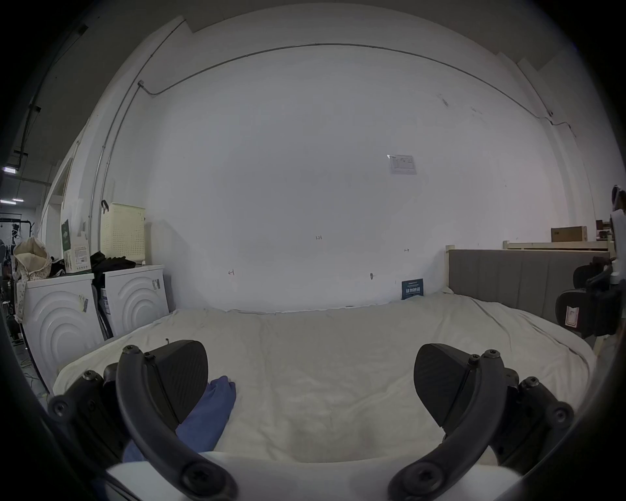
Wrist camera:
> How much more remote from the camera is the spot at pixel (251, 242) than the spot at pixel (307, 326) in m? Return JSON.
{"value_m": 0.37}
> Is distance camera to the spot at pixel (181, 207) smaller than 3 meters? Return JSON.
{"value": true}
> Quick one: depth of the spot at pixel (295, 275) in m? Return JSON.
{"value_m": 1.23}
